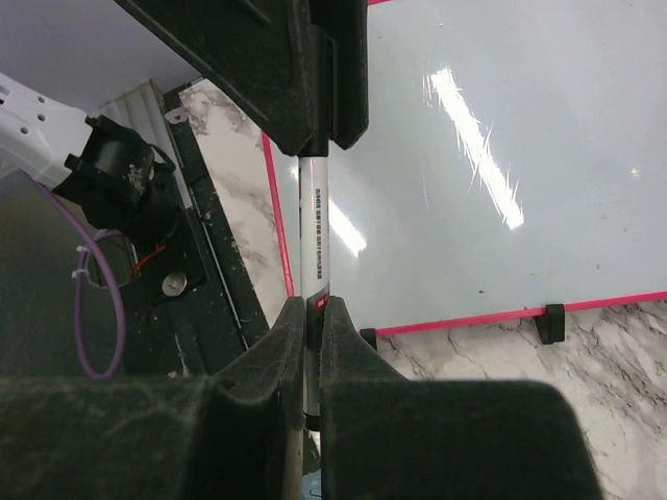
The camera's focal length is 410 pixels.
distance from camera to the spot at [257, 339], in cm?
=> The spot at [257, 339] sits about 40.9 cm away.
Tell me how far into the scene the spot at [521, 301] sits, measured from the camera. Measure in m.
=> I'd say 0.332 m.
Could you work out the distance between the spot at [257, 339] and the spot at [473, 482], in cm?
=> 39.6 cm or so.
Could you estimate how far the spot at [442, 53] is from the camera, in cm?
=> It's about 32.9 cm away.
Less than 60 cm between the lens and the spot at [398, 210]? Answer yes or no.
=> Yes.
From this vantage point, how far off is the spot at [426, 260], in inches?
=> Roughly 13.4 in from the viewpoint.
